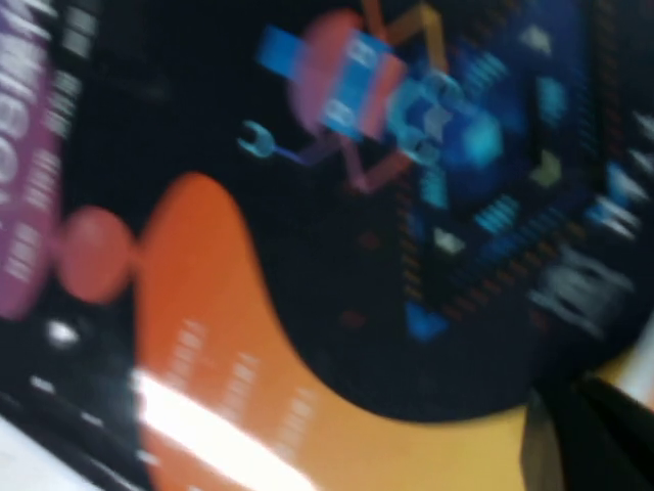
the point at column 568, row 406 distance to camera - 10.1 cm
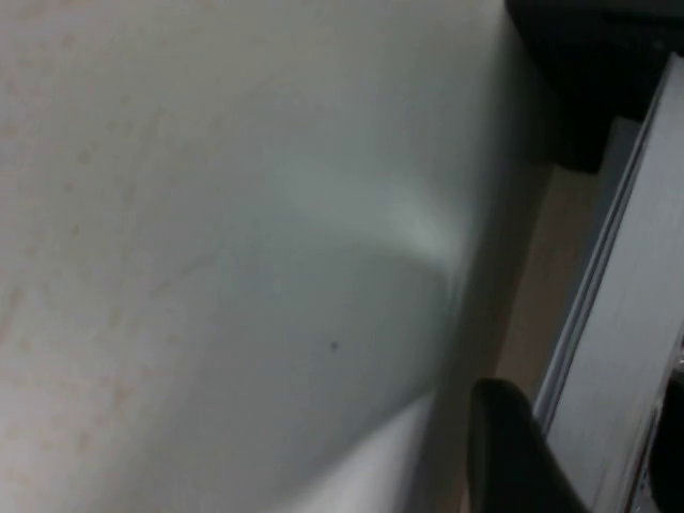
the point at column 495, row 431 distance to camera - 9.1 cm
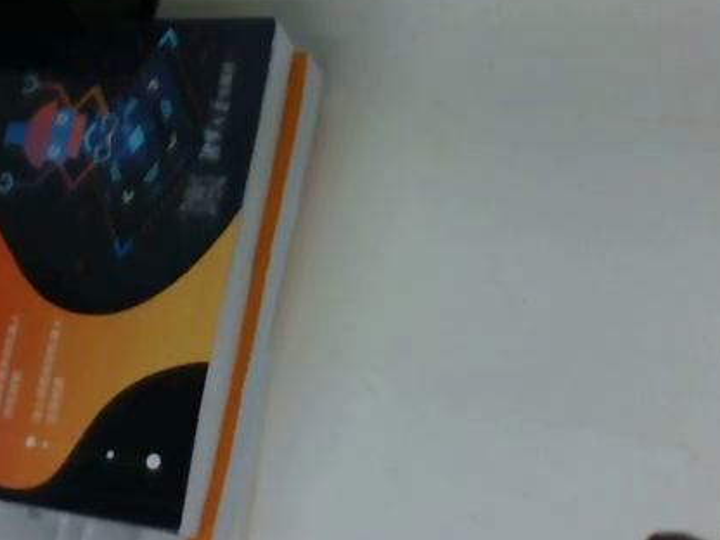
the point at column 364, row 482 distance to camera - 33.7 cm
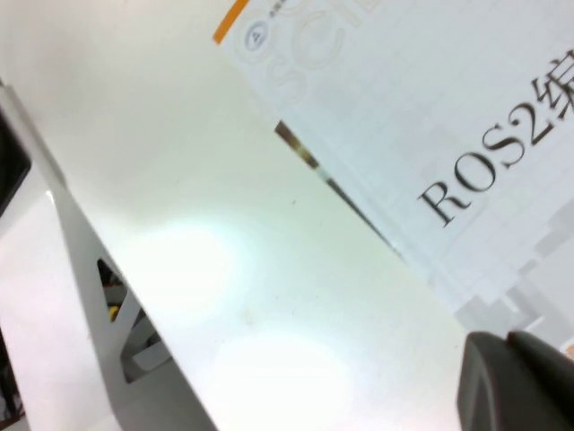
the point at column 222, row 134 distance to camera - 30.2 cm
